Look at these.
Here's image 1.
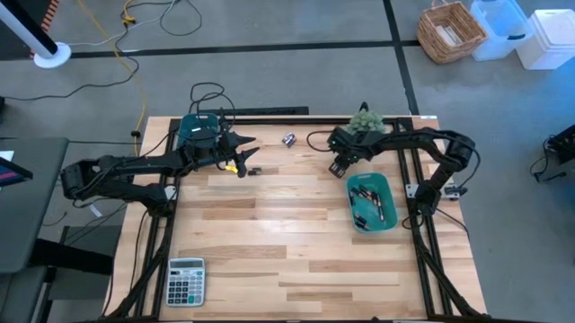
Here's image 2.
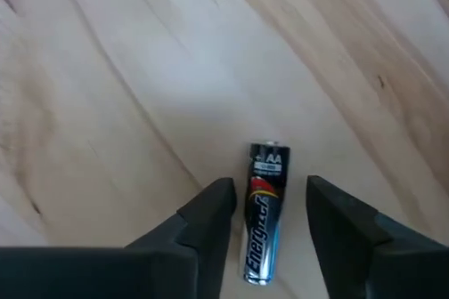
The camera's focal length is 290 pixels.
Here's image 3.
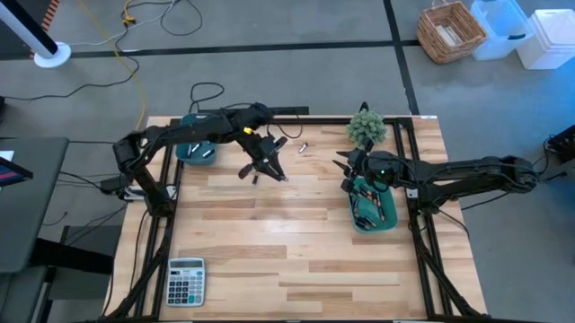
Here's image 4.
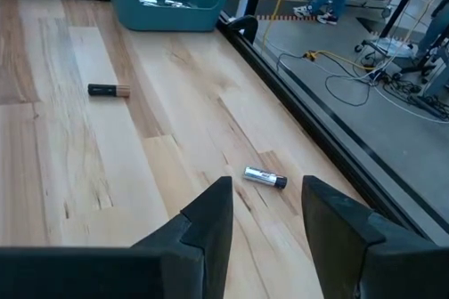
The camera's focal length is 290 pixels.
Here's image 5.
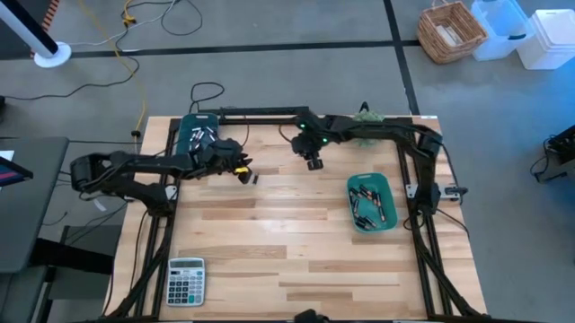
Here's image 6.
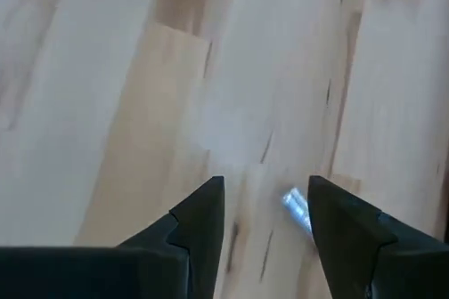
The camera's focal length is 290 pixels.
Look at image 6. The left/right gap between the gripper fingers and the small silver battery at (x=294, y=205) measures 2.2 cm to the right.
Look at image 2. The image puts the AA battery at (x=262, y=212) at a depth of 9.1 cm.
